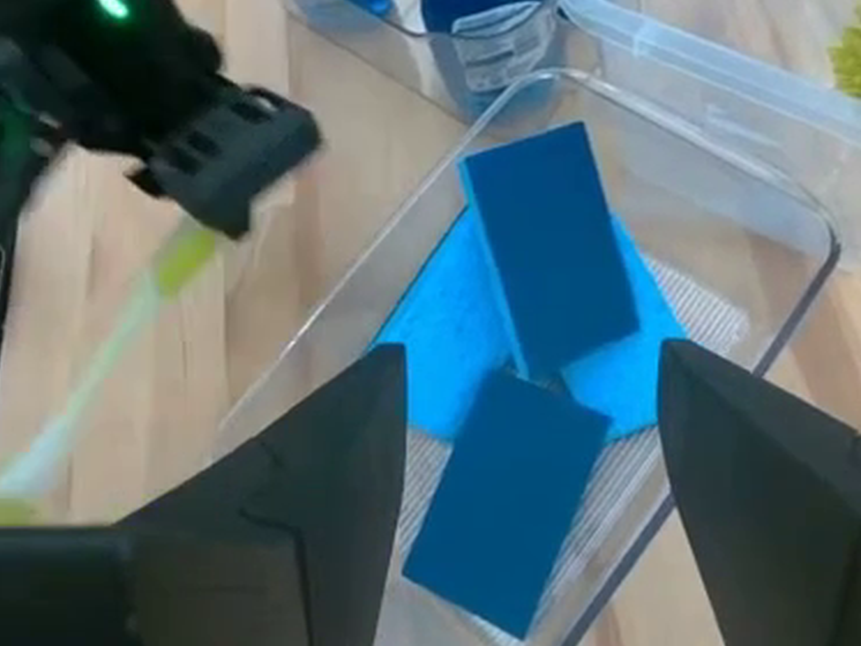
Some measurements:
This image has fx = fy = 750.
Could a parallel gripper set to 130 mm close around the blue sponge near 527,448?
yep
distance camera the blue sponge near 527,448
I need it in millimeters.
~346 mm
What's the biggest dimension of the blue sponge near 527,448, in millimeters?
~103 mm
